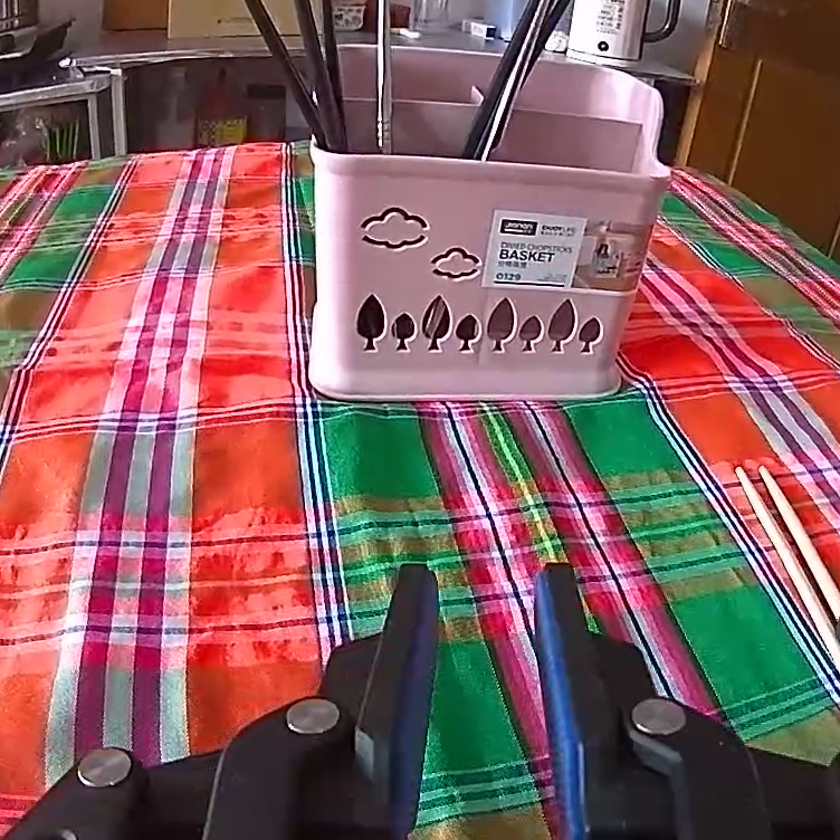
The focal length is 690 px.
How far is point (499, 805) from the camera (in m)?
0.163
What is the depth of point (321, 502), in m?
0.243
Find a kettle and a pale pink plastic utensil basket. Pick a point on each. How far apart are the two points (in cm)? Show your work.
Kettle: pixel (609, 30), depth ≈ 115.1 cm
Pale pink plastic utensil basket: pixel (417, 317), depth ≈ 28.7 cm
Offset across the image ≈ 72.2 cm
Depth offset = 115.1 − 28.7 = 86.4 cm
Straight-line distance = √(offset across the image² + depth offset²) = √(72.2² + 86.4²) = 112.6 cm
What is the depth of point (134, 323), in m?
0.315
